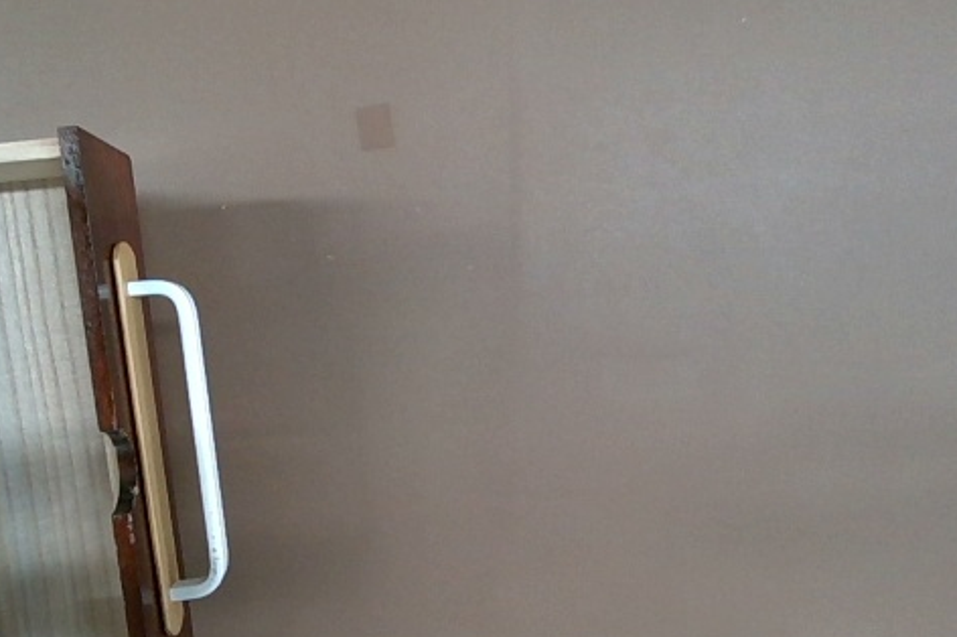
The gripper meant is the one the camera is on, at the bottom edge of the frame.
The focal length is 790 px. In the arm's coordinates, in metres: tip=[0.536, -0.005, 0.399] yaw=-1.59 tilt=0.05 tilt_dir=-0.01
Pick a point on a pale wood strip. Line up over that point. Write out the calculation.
Pale wood strip: pixel (146, 433)
Where the gripper would land: (381, 387)
Offset right in the picture: about -0.118 m
Offset up in the picture: about -0.002 m
Picture right, in the arm's axes = (cos(yaw), sin(yaw)) = (cos(-1.59), sin(-1.59)) = (-0.019, -1.000)
Picture up, in the arm's axes = (-sin(yaw), cos(yaw)) = (1.000, -0.019)
Move = offset right * picture right + offset up * picture up = -0.118 * (-0.019, -1.000) + (-0.002) * (1.000, -0.019) = (0.000, 0.118) m
New position = tip + move = (0.536, -0.005) + (0.000, 0.118) = (0.536, 0.113) m
Distance to move = sqrt(0.000^2 + 0.118^2) = 0.118 m
Lined up already (within 0.02 m)? 0.118 >= 0.02, so no
